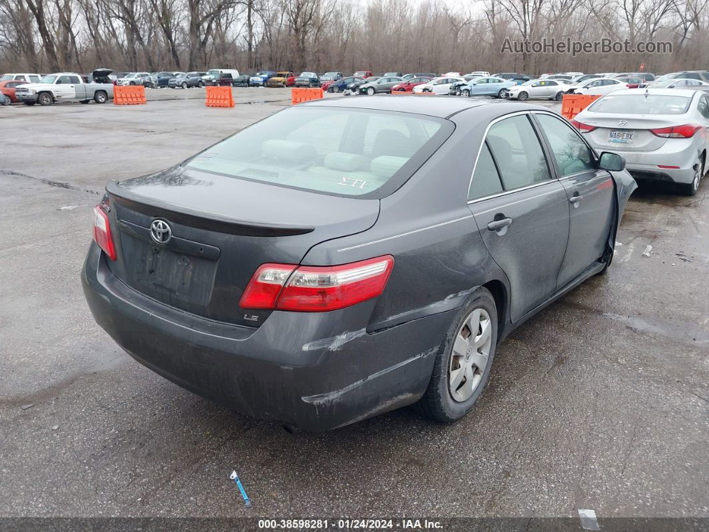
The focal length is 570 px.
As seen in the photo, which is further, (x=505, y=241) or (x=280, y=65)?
(x=280, y=65)

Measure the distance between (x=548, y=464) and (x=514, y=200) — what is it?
1.42m

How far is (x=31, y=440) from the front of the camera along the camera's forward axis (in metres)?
2.79

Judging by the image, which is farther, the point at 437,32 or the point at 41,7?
the point at 437,32

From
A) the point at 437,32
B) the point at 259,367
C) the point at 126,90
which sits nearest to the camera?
the point at 259,367

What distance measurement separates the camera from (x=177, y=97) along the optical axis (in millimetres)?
38906

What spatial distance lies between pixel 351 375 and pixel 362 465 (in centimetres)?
63

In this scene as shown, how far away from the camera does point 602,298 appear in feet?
15.8

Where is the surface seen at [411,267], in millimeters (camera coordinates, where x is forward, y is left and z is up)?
(2441, -246, -6)

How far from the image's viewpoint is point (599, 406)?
318 centimetres

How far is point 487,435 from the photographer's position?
9.48 feet

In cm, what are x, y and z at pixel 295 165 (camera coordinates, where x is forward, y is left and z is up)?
(307, 32, 54)

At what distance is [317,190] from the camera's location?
2.70m

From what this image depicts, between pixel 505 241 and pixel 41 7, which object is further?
pixel 41 7

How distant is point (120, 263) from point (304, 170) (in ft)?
3.39

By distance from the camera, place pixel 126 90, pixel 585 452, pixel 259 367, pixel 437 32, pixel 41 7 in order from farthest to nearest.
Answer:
pixel 437 32 > pixel 41 7 > pixel 126 90 > pixel 585 452 > pixel 259 367

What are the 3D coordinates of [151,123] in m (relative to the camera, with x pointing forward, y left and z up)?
(20.80, 7.46, 5.23)

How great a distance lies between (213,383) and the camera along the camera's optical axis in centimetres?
237

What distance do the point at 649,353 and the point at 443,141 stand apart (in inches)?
84.9

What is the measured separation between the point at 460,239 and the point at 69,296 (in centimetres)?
340

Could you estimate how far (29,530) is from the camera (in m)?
2.24

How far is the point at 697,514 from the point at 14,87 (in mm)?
35745

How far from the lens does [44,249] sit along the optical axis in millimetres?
5746
